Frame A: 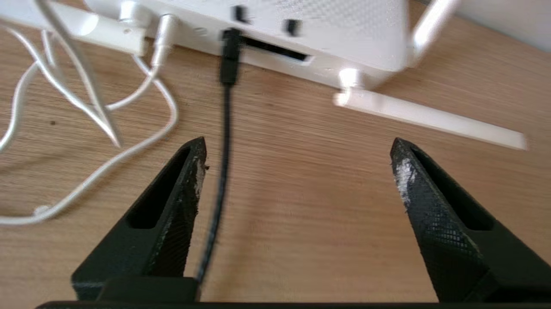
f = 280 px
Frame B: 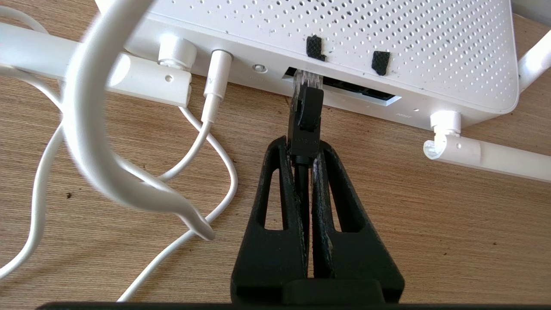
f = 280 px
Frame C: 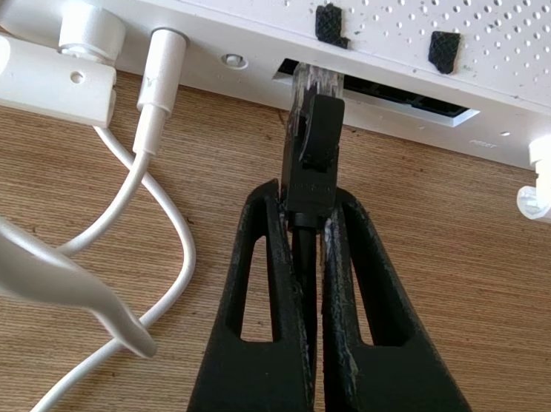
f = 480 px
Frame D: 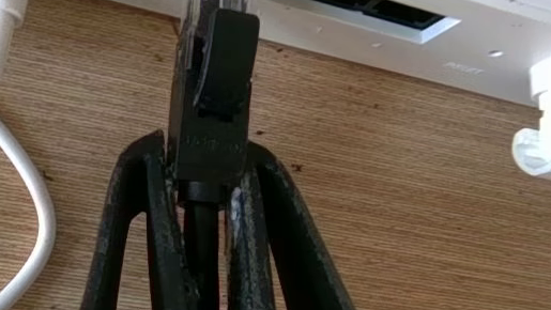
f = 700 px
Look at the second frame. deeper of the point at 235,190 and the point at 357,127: The point at 357,127.
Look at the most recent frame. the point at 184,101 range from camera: 4.4 in.
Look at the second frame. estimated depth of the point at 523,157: 6.0 in.
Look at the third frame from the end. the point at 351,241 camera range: 3.1 in.
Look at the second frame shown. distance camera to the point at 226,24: 4.3 in.
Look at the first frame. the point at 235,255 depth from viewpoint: 6.3 in.
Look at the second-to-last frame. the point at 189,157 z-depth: 5.4 in.
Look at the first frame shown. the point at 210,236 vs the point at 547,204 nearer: The point at 210,236.
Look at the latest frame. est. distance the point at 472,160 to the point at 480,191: 0.3 in.
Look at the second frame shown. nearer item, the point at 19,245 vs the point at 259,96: The point at 19,245.
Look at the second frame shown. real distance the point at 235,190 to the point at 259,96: 2.0 in.
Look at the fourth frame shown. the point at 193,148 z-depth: 4.3 in.
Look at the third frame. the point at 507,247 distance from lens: 6.4 in.
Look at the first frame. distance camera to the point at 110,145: 6.0 in.
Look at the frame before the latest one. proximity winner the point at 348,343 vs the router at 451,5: The point at 348,343.
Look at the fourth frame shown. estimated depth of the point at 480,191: 6.9 in.
